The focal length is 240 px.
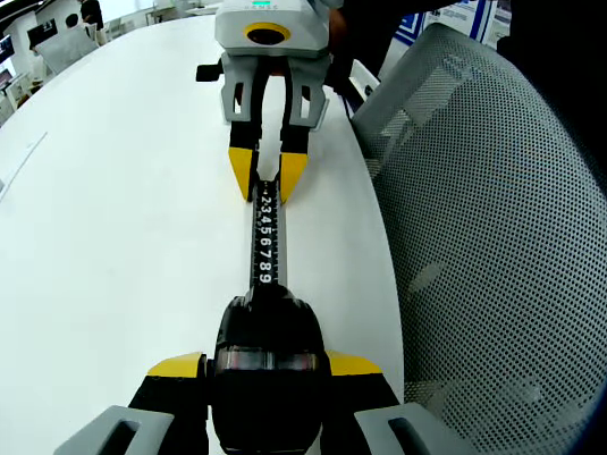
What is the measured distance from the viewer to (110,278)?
0.498 feet

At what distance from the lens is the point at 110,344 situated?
0.124m

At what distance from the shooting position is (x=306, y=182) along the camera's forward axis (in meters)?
0.235

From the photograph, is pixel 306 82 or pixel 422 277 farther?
pixel 422 277

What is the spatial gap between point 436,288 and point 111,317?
0.885 ft

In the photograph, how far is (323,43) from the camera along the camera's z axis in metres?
0.121

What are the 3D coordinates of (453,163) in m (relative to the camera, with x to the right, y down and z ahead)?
(0.145, -0.061, 0.194)

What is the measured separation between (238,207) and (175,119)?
186 mm

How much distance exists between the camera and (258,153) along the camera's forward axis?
0.655ft

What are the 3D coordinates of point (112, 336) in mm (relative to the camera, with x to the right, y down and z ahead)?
(-144, 83, 128)

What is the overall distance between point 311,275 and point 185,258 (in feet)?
0.331

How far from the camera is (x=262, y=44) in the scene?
125 mm

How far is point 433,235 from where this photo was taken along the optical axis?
20.1 centimetres

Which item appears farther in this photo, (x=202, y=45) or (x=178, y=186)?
(x=202, y=45)

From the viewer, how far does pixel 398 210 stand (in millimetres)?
247

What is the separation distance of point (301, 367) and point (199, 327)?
0.342 ft

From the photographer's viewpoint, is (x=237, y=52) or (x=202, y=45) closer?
(x=237, y=52)

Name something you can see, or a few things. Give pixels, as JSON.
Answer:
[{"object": "chair", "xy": [491, 233]}]
